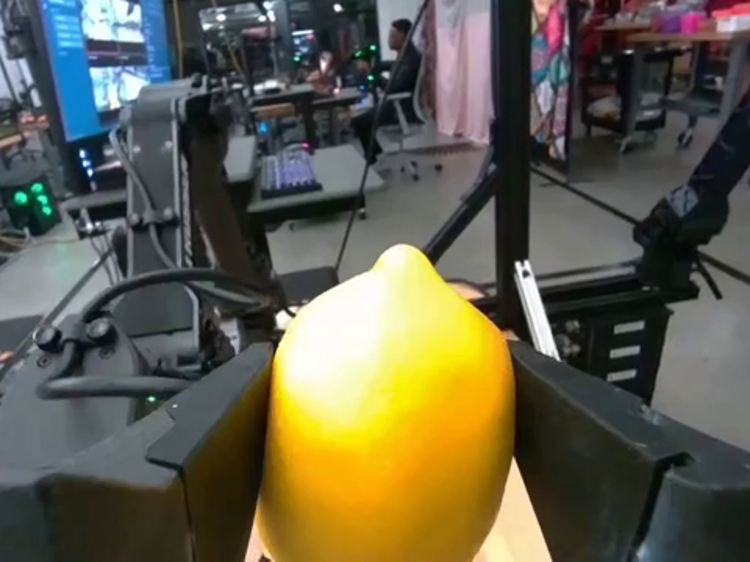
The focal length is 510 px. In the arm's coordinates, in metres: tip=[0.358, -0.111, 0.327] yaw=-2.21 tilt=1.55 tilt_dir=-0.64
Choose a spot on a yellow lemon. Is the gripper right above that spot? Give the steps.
Yellow lemon: at (385, 397)
Going straight down, the gripper lands at: (390, 373)
Gap right in the picture ≈ -0.002 m
Gap up in the picture ≈ -0.026 m
Picture right, in the arm's axes = (cos(yaw), sin(yaw)) = (cos(-2.21), sin(-2.21)) = (-0.597, -0.803)
Picture up, in the arm's axes = (-sin(yaw), cos(yaw)) = (0.803, -0.597)
Move = gap right * picture right + gap up * picture up = -0.002 * (-0.597, -0.803) + (-0.026) * (0.803, -0.597) = (-0.020, 0.017) m
Target = tip + move = (0.358, -0.111) + (-0.020, 0.017) = (0.338, -0.094) m
Distance to move = sqrt((-0.020)^2 + 0.017^2) = 0.026 m
Lined up (within 0.02 m)? 0.026 >= 0.02, so no
